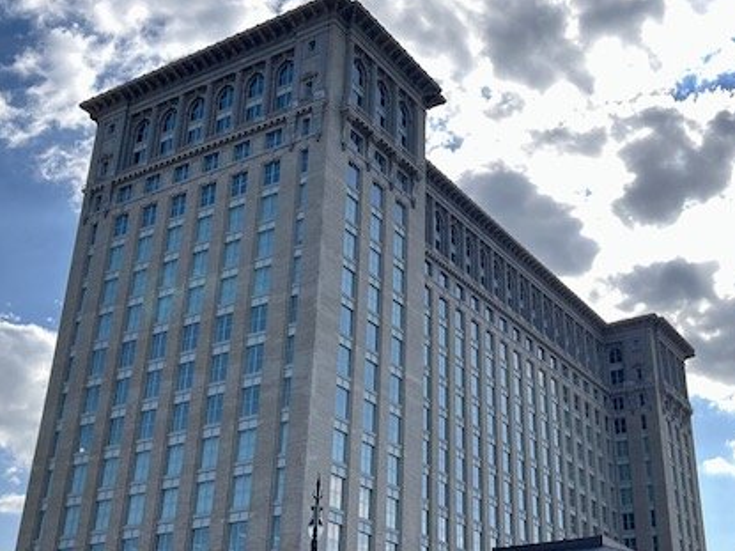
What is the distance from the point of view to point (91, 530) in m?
71.6

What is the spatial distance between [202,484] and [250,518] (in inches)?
220

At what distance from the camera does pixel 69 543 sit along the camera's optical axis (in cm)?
7223

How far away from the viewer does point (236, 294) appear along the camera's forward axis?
239 ft

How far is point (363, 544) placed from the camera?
65.1m

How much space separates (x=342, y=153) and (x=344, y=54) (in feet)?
30.2

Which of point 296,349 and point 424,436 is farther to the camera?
point 424,436

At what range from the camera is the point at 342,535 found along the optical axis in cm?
6336

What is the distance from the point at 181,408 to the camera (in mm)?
71811

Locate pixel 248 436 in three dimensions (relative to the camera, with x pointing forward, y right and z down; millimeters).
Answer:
(66611, -7877, 10739)

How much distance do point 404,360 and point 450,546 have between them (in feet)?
50.3

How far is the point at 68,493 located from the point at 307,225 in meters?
26.7

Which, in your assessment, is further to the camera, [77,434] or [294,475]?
[77,434]

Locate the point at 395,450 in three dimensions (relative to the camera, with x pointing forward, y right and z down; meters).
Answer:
(71.50, 2.05, 12.66)

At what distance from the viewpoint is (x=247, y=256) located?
242 feet

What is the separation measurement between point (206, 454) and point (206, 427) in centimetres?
187

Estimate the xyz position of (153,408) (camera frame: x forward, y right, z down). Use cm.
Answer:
(7341, -1558, 969)

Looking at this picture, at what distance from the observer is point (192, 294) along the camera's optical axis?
76108mm

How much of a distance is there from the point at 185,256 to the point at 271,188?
9016mm

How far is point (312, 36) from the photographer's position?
7902 cm

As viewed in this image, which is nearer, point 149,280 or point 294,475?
point 294,475
